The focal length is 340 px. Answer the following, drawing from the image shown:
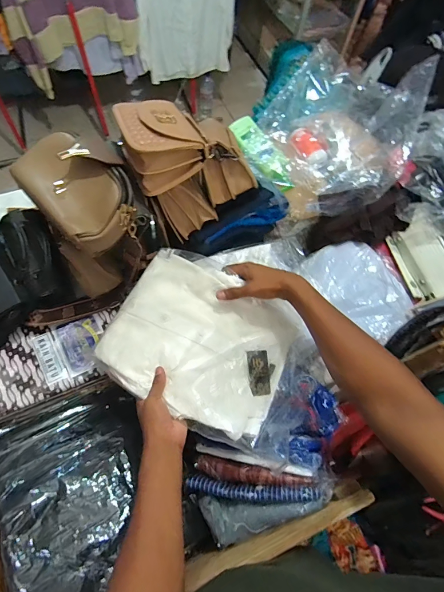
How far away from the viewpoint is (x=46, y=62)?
1.66 metres

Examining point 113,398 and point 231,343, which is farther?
point 113,398

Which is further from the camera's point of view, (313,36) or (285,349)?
(313,36)

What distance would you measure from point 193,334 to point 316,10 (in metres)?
2.30

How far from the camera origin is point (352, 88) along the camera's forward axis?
0.80 meters

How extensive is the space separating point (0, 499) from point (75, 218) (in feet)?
1.47

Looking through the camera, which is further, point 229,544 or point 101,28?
point 101,28

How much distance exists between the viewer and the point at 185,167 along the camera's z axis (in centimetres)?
56.9

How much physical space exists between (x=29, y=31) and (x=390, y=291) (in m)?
1.83

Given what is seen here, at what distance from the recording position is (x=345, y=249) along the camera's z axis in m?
0.80

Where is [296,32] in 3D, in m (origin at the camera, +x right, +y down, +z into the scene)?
(0.451, -1.618, 2.071)

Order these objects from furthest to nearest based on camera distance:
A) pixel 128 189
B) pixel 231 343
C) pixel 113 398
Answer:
pixel 113 398 > pixel 231 343 > pixel 128 189

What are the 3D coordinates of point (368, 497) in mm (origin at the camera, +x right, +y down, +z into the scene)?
(218, 300, 523)

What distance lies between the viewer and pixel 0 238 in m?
0.62

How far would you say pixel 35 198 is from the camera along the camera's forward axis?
1.780 ft

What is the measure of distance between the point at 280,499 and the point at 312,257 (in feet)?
1.69

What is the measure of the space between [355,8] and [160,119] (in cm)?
227.8

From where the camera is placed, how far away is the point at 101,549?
50.9 cm

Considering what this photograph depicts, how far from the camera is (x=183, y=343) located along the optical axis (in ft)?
1.95

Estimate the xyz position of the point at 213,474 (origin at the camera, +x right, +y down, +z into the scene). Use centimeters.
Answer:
(-1.7, 31.1, 59.7)

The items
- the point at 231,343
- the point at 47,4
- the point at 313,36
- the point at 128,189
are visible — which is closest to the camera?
the point at 128,189

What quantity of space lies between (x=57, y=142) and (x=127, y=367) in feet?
1.33

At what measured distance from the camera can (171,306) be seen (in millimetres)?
619
